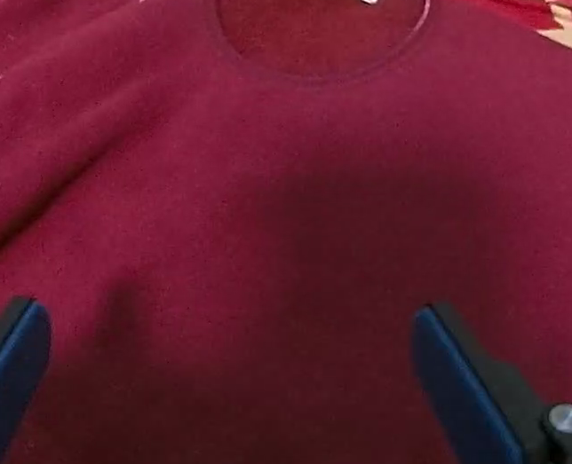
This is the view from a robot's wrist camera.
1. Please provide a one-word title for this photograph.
Garment
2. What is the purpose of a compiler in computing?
A compiler translates source code written in a programming language into another form, typically machine code, that a computer can execute.
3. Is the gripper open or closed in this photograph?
The gripper is open, as its two fingers are widely separated.
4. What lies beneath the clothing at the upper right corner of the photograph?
A red and cream patterned surface, possibly fabric, lies beneath the clothing there.
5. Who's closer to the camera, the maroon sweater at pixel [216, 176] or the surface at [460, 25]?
Should be the maroon sweater at pixel [216, 176].
